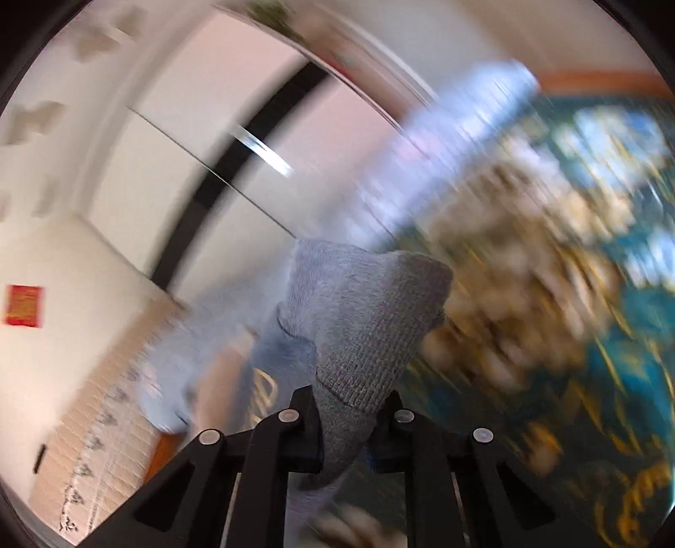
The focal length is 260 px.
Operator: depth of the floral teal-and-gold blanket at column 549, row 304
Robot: 168 millimetres.
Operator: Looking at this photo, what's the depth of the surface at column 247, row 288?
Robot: 1146 millimetres.
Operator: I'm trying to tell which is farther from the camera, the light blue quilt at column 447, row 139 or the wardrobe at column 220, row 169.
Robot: The wardrobe.
